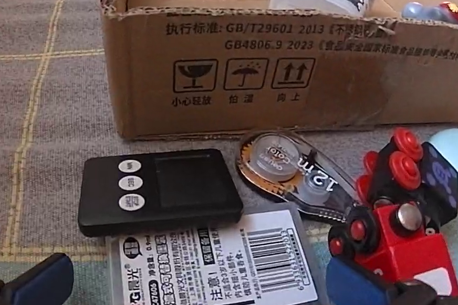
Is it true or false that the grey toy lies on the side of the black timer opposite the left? True
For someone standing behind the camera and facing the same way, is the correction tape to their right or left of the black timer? Right
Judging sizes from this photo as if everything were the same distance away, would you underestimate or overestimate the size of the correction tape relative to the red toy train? Underestimate
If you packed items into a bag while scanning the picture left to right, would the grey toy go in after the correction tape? Yes
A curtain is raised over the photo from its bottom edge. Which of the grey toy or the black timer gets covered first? The black timer
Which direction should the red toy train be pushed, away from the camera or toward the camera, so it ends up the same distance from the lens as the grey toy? Away from the camera
